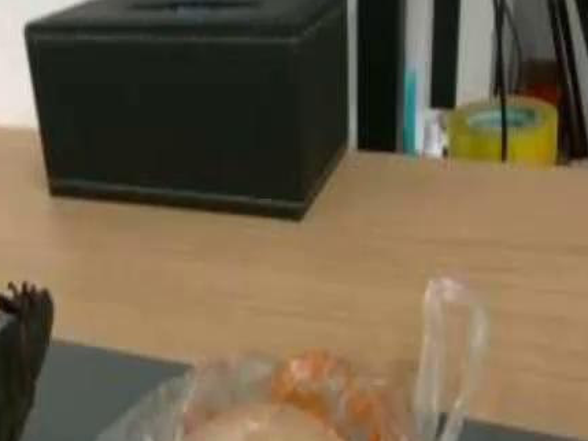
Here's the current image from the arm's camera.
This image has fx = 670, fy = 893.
Say the depth of the spot at pixel <499, 229>. Answer in a sentence.
The spot at pixel <499, 229> sits about 41.0 cm away.
Compare the depth of the spot at pixel <507, 149> and the spot at pixel <452, 406>; which is closer to the camera? Tell me briefly.
Going with the spot at pixel <452, 406>.
Estimate the distance between the camera and the spot at pixel <84, 404>. Answer in a sentence.
The spot at pixel <84, 404> sits about 29.1 cm away.
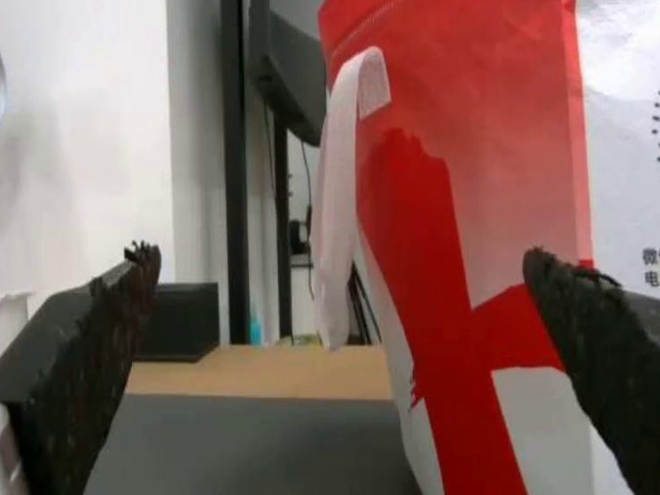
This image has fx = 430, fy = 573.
Say the depth of the spot at pixel <72, 418>. Answer in a sentence.
The spot at pixel <72, 418> sits about 7.6 cm away.
Compare the depth of the spot at pixel <357, 77> and the spot at pixel <359, 491>; which is closer to the camera? Tell me briefly.
Going with the spot at pixel <357, 77>.
Estimate the distance between the camera and the spot at pixel <147, 462>. Answer in a sentence.
The spot at pixel <147, 462> sits about 41.6 cm away.
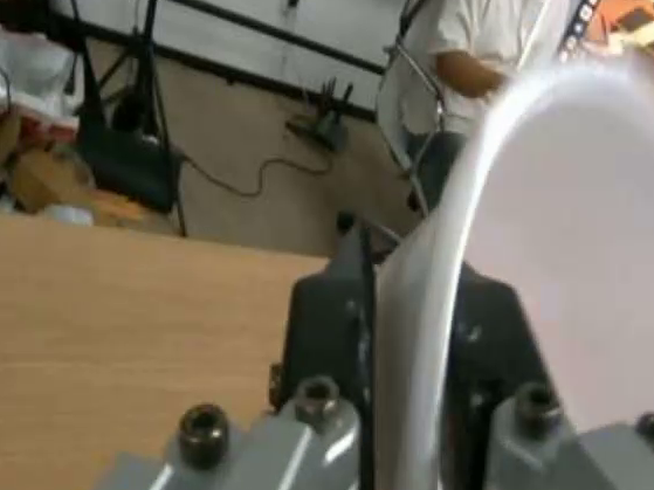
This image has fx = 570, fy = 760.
Say the depth of the spot at pixel <463, 116>. Answer in a sentence.
The spot at pixel <463, 116> sits about 184.7 cm away.
Compare the depth of the spot at pixel <597, 234> and the spot at pixel <66, 108>; which is closer to the camera? Tell me briefly.
Going with the spot at pixel <597, 234>.
Estimate the distance between the camera and the spot at pixel <334, 97>. Answer in a sentence.
The spot at pixel <334, 97> sits about 320.3 cm away.
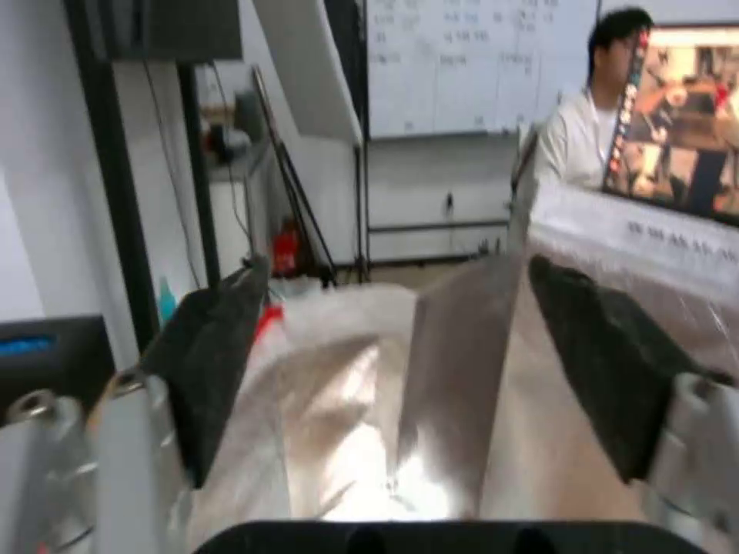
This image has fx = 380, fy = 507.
Say the depth of the spot at pixel <369, 218>. Answer in a sentence.
The spot at pixel <369, 218> sits about 289.5 cm away.
Compare the depth of the spot at pixel <231, 106> and the spot at pixel <439, 188>; which is closer to the camera? Tell me briefly.
Going with the spot at pixel <231, 106>.
Estimate the distance between the camera and the spot at pixel <92, 245>. Answer in a sentence.
The spot at pixel <92, 245> sits about 78.0 cm away.
